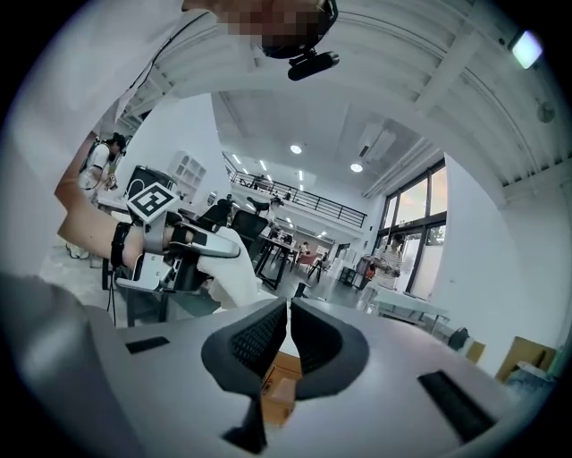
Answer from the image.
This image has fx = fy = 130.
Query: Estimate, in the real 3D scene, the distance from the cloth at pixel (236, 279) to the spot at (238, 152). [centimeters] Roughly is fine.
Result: Straight line: 621 cm.
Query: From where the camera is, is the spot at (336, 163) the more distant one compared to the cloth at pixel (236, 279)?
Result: Yes.
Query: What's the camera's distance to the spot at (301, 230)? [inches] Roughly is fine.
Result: Looks like 224 in.
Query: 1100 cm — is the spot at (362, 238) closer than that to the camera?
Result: Yes.
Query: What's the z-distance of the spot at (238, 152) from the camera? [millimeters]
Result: Maybe 5084 mm.
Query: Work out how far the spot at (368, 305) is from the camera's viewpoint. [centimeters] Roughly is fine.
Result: Roughly 150 cm from the viewpoint.
